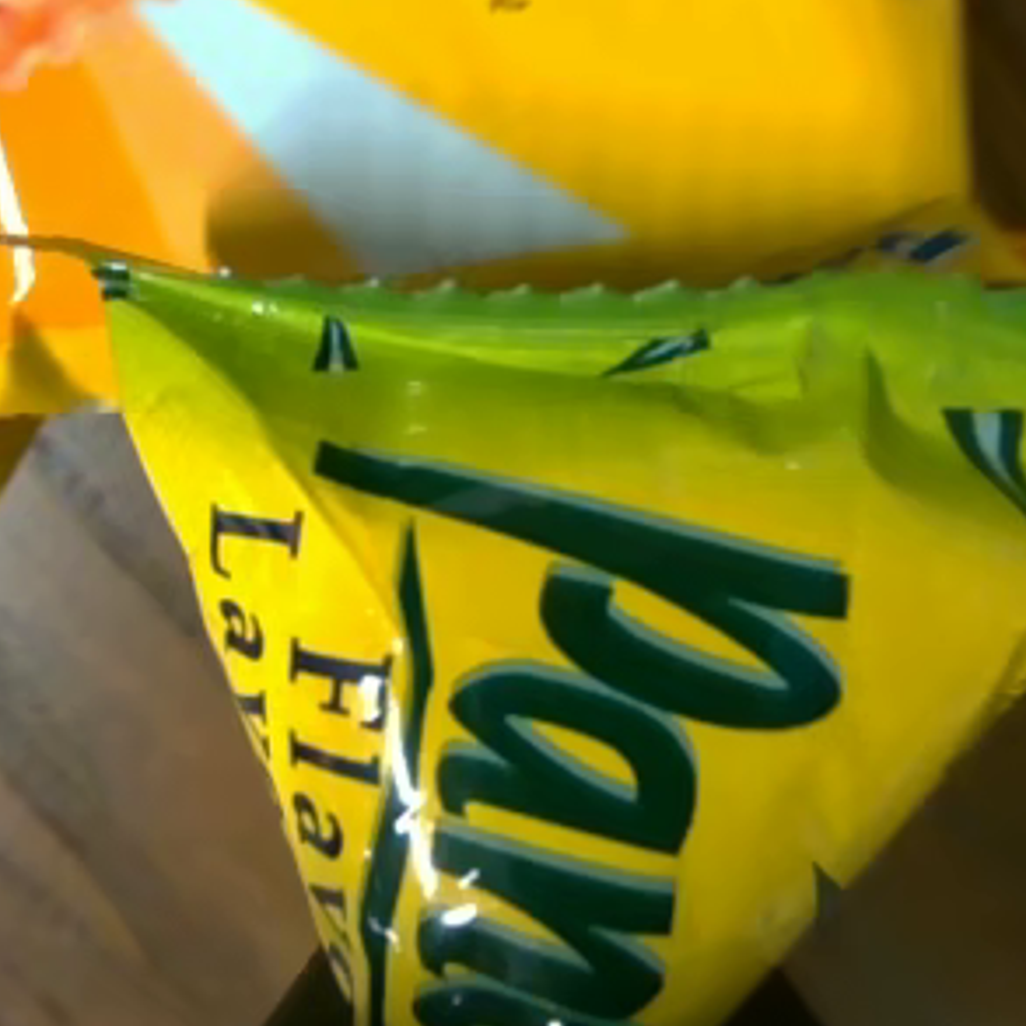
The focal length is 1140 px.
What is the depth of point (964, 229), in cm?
6.3
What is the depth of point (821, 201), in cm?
6.1
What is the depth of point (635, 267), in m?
0.06
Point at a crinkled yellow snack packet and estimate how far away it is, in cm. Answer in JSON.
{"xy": [653, 551], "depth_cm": 5.3}
